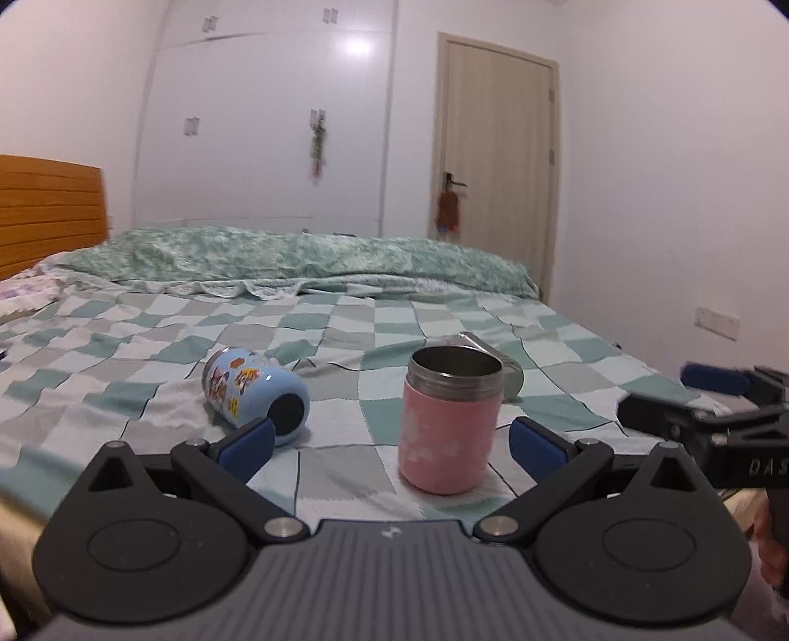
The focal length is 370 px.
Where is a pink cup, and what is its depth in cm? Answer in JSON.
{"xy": [453, 392], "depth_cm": 26.8}
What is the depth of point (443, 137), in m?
2.142
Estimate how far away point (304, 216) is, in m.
2.178
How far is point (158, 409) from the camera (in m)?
0.357
